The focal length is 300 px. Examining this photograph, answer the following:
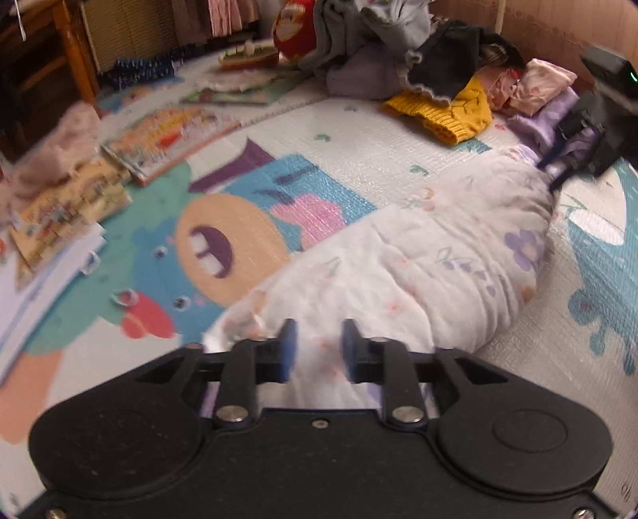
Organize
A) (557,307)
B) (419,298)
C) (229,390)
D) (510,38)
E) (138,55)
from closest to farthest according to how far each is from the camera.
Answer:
(229,390) < (419,298) < (557,307) < (138,55) < (510,38)

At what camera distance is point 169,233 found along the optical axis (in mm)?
288

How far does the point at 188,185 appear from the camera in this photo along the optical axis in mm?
338

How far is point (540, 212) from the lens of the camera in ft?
0.759

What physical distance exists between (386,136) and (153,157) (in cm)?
34.3

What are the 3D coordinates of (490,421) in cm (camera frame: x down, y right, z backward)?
(3.7, 3.9, -5.2)

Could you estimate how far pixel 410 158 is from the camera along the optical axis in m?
0.359

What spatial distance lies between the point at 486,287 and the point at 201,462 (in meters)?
0.194

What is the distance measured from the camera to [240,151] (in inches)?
14.94

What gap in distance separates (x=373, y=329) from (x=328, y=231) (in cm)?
14.3

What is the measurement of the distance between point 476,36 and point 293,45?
15.02 inches

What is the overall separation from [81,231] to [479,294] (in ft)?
1.390

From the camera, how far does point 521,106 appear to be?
1.407ft

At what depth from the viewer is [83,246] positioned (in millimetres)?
272

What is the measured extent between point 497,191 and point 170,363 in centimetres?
29.2

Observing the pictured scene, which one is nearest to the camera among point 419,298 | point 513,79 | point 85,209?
point 419,298

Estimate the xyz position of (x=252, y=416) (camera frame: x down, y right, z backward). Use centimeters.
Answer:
(3.6, -1.5, -5.9)

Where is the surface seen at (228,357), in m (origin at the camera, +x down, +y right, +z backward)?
(0.030, -0.028, -0.084)

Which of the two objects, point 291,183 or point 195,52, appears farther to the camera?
point 195,52

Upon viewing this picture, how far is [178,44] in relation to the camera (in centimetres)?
76.9

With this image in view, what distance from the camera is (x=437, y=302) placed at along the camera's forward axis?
0.570ft

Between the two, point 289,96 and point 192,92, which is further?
point 192,92

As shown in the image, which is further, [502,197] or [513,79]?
[513,79]
